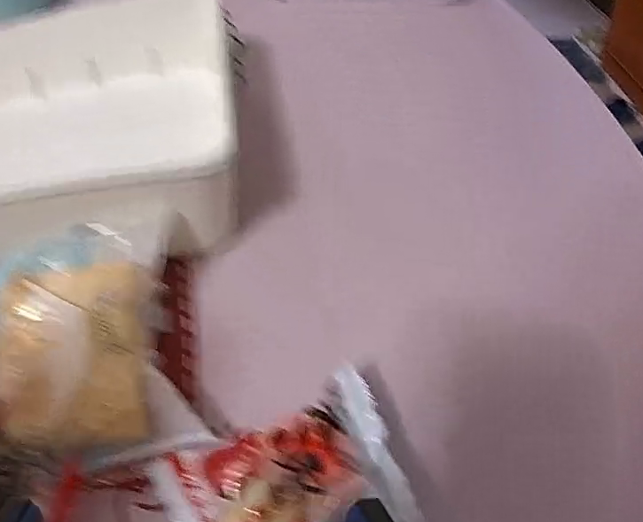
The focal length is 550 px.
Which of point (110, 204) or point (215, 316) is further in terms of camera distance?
point (215, 316)

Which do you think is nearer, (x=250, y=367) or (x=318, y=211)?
(x=250, y=367)

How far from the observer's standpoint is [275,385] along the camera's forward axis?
0.30 meters

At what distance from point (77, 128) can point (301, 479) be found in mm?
366

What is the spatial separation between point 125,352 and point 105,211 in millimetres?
86

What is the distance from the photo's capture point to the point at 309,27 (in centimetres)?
55.0

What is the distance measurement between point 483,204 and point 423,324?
0.12 m

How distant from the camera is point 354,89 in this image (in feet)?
1.57

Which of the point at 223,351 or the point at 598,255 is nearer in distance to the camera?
the point at 223,351

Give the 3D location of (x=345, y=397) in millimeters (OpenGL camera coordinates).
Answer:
(12, -65, -255)

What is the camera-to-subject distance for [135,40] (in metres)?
0.44

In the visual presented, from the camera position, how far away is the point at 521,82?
0.51 metres

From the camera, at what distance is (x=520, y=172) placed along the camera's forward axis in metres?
0.43

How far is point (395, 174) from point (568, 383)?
0.19m

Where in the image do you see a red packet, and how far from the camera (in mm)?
[272,499], 214 mm

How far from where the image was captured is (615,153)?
0.46 meters

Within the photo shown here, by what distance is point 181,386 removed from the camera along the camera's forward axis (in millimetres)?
294

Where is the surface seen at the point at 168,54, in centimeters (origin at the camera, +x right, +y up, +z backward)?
(-12.9, 19.5, -46.3)
